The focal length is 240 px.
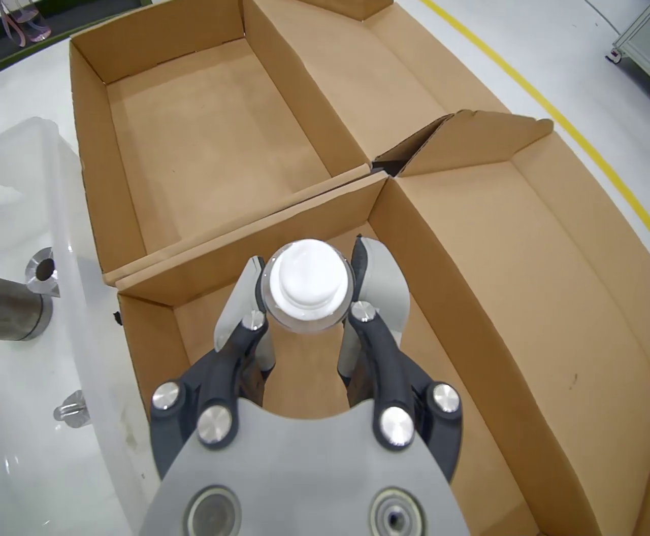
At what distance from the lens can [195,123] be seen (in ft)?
0.938

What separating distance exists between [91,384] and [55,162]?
0.152 metres

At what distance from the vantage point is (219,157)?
0.890 ft

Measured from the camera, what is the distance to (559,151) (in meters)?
0.262

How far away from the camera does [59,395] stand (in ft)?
0.648

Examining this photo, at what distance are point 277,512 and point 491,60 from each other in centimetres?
212.7

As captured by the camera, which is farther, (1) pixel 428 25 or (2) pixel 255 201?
(1) pixel 428 25

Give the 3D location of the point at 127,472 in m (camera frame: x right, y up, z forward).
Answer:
(-0.087, -0.100, 0.104)

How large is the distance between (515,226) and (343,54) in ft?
0.861

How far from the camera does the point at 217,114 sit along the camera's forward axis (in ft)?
0.953

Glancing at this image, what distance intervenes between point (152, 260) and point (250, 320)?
0.390 ft

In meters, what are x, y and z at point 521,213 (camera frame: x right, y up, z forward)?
(0.210, 0.046, 0.233)

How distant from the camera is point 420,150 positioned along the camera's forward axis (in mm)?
175

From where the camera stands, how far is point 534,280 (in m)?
0.189

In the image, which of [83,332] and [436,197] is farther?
[436,197]

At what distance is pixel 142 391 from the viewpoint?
13.9 cm

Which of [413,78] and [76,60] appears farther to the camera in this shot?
[413,78]

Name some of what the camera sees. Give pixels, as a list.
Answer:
- small clear bottle [307, 281]
